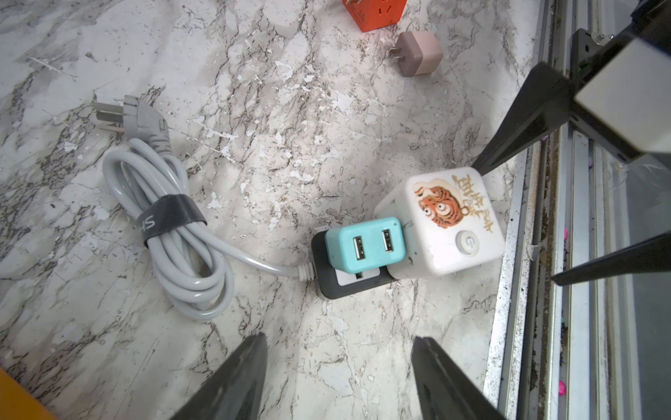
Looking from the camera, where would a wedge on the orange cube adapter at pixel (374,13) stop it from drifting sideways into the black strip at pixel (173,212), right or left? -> Left.
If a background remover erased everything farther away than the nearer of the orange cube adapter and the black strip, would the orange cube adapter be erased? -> Yes.
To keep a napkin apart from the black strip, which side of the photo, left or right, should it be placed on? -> Right.
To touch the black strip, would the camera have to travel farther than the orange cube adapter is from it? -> No.
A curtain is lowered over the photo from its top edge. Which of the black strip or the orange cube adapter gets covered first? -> The orange cube adapter.
